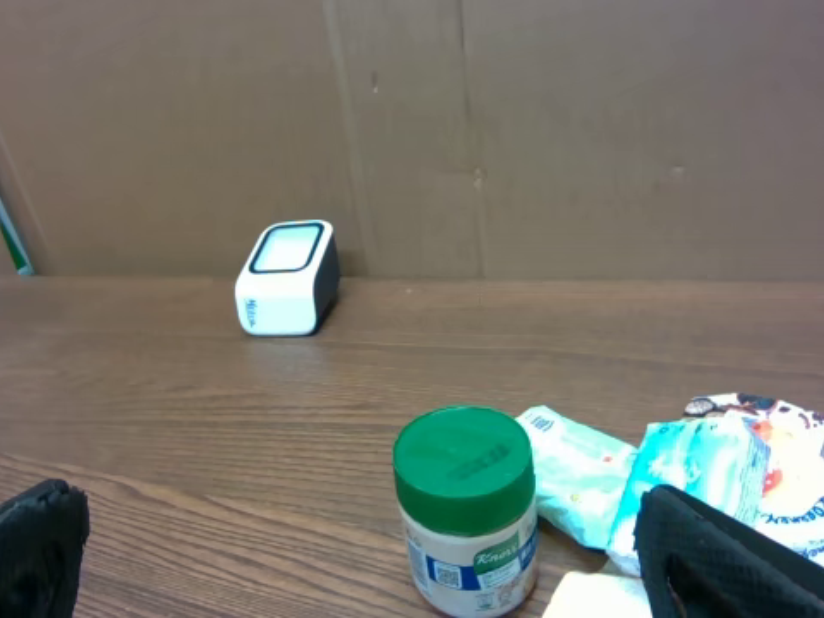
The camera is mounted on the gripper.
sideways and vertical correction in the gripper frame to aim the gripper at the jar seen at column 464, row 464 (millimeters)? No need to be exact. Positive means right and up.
[+40, -98]

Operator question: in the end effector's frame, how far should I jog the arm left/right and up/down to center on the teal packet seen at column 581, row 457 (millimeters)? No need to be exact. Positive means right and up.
[+120, -144]

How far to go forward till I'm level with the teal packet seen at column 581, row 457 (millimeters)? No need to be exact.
187

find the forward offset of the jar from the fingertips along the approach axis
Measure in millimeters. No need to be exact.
127

